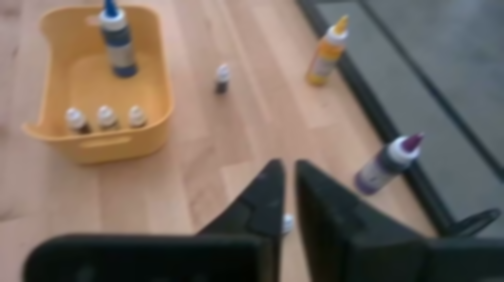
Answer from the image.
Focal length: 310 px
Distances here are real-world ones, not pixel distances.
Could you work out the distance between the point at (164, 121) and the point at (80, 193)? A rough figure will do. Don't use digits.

thirteen centimetres

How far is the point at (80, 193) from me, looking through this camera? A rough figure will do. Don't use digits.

thirty-four centimetres

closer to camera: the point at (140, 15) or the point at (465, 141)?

the point at (140, 15)

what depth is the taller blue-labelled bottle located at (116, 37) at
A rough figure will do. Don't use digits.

thirty-eight centimetres

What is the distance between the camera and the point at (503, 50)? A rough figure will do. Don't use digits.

two hundred nine centimetres

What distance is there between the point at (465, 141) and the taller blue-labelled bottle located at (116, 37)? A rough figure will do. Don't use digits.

one hundred seventy-five centimetres

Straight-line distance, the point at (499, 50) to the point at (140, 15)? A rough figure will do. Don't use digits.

two hundred fifty-six centimetres

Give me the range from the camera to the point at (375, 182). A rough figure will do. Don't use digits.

thirty-seven centimetres

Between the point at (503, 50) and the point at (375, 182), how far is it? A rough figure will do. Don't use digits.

two hundred forty-six centimetres

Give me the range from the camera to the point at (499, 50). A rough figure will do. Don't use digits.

two hundred nine centimetres

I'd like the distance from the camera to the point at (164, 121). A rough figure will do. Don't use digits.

thirty-two centimetres

